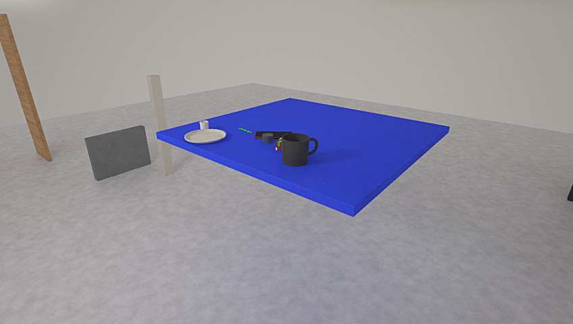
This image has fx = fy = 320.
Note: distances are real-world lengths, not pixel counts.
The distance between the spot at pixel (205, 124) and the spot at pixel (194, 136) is 3.3 inches.
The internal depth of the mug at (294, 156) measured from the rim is 2.9 inches.
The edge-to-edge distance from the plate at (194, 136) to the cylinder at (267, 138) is 5.6 inches.
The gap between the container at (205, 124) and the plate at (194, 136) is 0.4 inches.
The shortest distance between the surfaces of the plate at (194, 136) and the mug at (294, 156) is 11.0 inches.
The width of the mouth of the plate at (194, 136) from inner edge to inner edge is 5.7 inches.
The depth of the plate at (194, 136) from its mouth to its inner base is 0.4 inches.
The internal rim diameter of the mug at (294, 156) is 3.1 inches.
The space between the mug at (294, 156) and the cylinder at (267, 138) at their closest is 5.6 inches.
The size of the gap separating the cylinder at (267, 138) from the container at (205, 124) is 10.2 inches.
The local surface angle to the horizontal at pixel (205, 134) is 2°.
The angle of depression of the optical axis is 23°.
